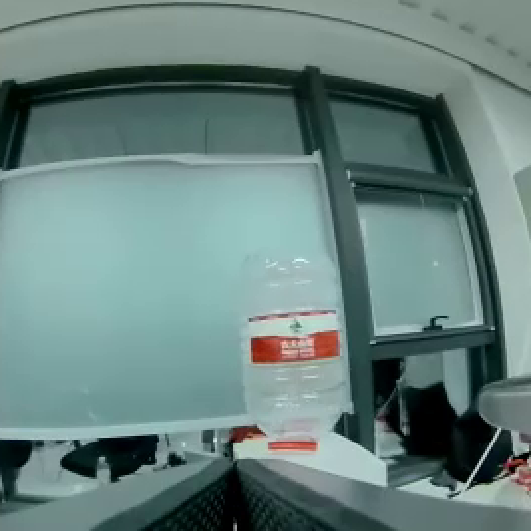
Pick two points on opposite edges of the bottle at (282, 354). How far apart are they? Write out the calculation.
Actual span ≈ 20.4 cm
Opposite edges: (243, 354), (343, 354)
Apparent span = 343 − 243 = 100 px
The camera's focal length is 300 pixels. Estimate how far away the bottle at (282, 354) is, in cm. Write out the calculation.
Distance from the camera = focal length × actual span / apparent span = 300 × 20.4 / 100 = 61.2 cm
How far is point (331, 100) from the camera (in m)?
1.445
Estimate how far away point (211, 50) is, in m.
1.275
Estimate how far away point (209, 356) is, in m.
1.165
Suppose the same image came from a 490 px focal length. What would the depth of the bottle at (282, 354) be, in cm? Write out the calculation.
Distance from the camera = focal length × actual span / apparent span = 490 × 20.4 / 100 = 100.0 cm
